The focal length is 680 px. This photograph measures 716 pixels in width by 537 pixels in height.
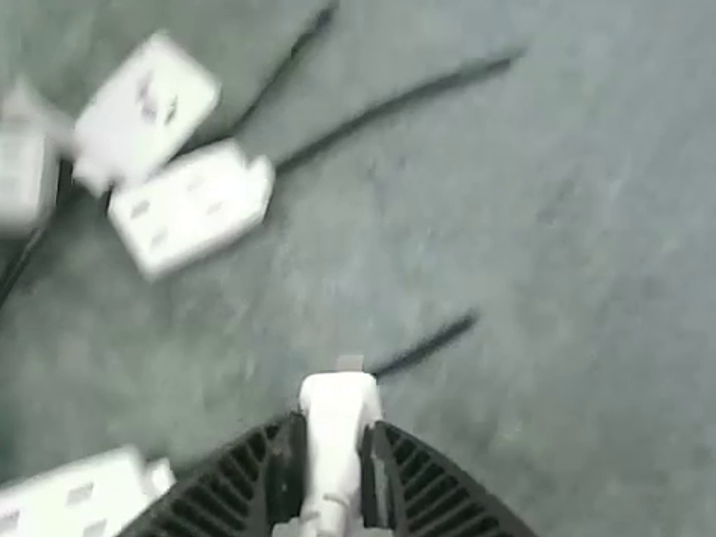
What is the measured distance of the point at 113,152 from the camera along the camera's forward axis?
240 millimetres

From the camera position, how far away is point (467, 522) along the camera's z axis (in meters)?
0.093

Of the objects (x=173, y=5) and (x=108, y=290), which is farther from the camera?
(x=173, y=5)

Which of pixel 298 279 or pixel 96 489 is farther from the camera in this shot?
pixel 298 279

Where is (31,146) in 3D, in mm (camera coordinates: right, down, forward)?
(-109, -41, 235)

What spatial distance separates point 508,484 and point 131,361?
0.481 feet

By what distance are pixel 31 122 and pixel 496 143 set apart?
0.180 meters

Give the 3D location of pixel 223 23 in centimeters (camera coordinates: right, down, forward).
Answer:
(-5.4, -9.9, 28.4)

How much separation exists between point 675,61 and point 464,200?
5.55 inches

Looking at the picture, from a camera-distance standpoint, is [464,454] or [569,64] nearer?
[464,454]

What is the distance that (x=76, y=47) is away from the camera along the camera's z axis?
26.8cm

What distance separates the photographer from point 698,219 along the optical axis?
1.010ft

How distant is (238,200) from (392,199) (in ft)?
0.208

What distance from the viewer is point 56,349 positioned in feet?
0.776

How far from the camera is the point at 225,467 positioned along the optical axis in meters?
0.106

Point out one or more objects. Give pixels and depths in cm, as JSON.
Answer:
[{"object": "white plug", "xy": [334, 443], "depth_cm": 12.4}]

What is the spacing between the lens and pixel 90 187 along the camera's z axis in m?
0.253

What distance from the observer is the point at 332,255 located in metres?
0.266
